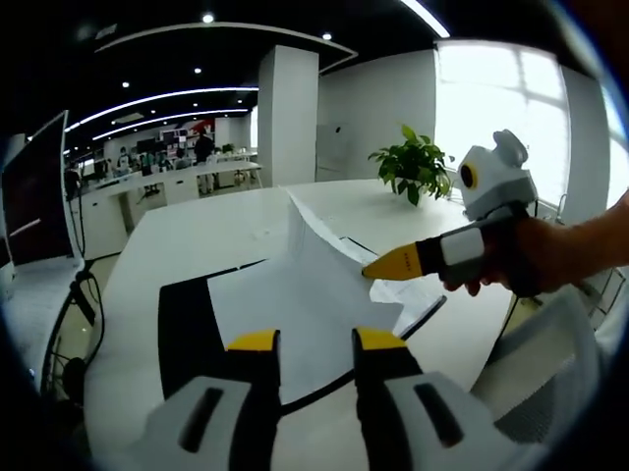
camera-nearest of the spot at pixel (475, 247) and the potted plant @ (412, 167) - The spot at pixel (475, 247)
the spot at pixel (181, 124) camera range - 16.3 feet
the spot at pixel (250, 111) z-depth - 19.4 feet
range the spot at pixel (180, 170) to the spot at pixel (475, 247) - 10.6 feet
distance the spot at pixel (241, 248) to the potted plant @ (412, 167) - 2.5 feet
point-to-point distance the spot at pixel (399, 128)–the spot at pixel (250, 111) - 18.5 feet
